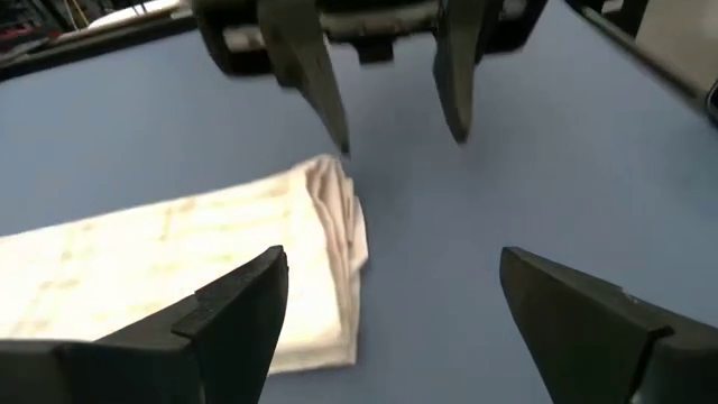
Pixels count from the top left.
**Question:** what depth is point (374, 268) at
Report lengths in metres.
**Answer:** 0.189 m from the camera.

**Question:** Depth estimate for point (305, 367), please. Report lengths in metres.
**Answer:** About 0.160 m from the camera.

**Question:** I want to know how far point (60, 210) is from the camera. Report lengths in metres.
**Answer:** I'd say 0.287 m.

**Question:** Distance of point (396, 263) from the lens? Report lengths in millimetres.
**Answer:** Point (396, 263) sits about 189 mm away.

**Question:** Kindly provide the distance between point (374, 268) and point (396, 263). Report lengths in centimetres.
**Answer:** That's roughly 1.2 cm.

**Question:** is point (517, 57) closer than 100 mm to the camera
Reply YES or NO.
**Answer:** NO.

